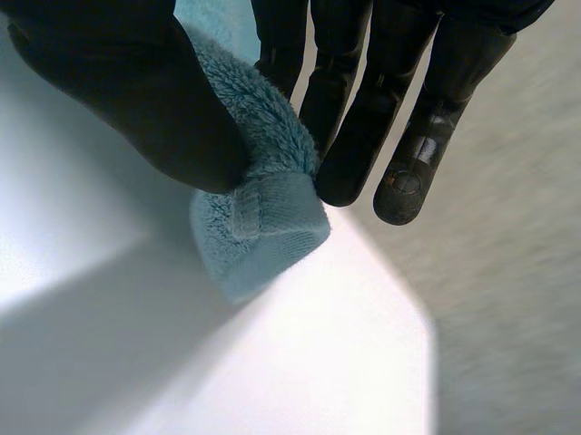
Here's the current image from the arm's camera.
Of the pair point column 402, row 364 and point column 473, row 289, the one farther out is point column 473, row 289.
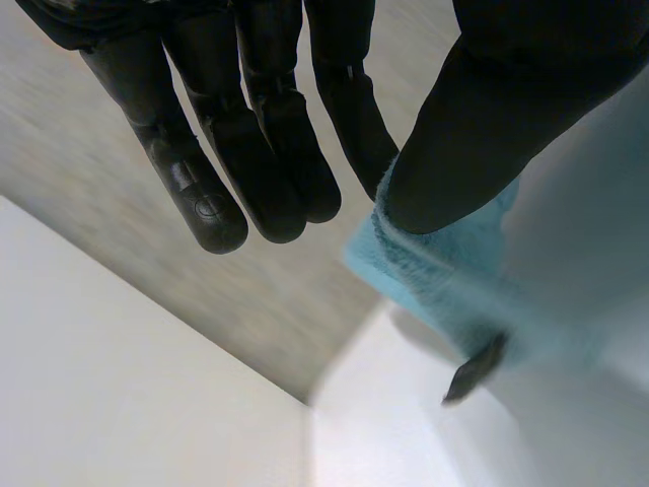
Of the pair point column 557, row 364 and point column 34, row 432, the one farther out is point column 34, row 432.
